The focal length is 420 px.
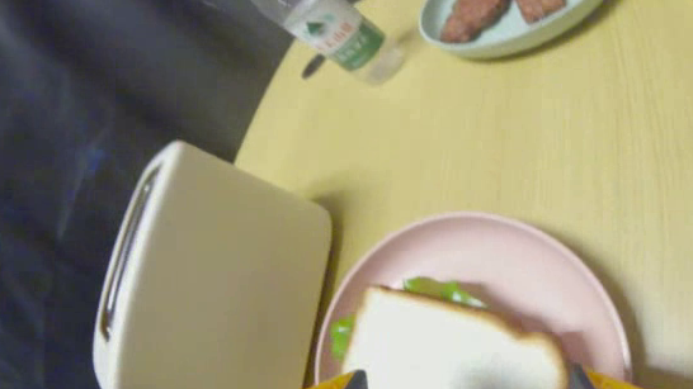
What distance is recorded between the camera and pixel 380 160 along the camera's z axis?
385 mm

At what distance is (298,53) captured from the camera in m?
0.726

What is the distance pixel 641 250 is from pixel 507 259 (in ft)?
0.255

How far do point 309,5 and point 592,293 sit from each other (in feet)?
1.183

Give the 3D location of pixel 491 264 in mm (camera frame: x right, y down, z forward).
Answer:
(85, 48, 231)

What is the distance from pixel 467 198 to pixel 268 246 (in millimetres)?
158

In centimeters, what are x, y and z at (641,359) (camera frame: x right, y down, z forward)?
(14.0, 9.6, 15.2)

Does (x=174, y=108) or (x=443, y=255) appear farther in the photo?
(x=174, y=108)

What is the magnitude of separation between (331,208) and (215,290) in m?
0.162

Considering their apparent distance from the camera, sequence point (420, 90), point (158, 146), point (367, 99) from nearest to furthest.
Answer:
point (420, 90) → point (367, 99) → point (158, 146)

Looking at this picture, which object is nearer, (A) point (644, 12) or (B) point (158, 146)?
(A) point (644, 12)

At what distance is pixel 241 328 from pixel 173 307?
0.058m

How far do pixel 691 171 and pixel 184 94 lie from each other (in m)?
0.865

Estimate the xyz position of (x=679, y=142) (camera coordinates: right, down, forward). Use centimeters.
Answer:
(18.8, -3.9, 18.2)

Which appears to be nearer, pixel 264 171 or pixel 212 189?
pixel 212 189

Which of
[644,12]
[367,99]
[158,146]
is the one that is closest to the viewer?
[644,12]

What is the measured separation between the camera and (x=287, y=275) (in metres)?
0.328

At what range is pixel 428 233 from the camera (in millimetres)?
262

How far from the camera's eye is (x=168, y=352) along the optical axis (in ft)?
0.816

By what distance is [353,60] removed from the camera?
0.415m

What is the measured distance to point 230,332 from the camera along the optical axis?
28.4 cm

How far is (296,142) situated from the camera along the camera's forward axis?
53.8 centimetres

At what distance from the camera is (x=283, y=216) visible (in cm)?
33.6
